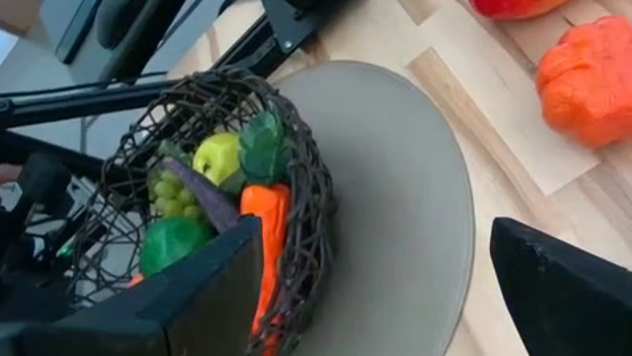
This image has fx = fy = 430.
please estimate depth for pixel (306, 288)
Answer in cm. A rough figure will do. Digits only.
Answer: 34
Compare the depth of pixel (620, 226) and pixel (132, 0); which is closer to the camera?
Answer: pixel (620, 226)
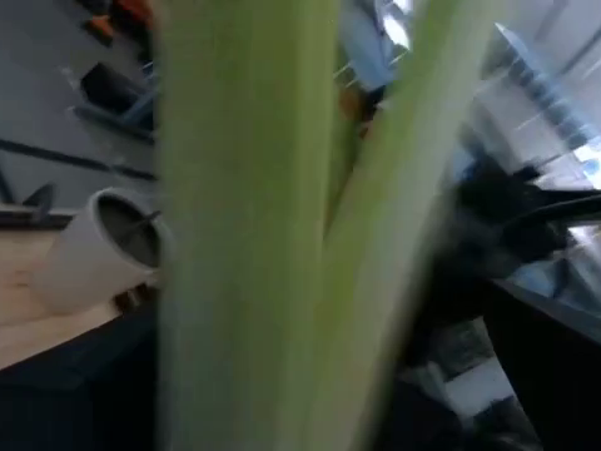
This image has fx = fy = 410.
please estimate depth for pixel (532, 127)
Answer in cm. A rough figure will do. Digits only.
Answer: 401
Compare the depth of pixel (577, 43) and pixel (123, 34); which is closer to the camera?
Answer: pixel (577, 43)
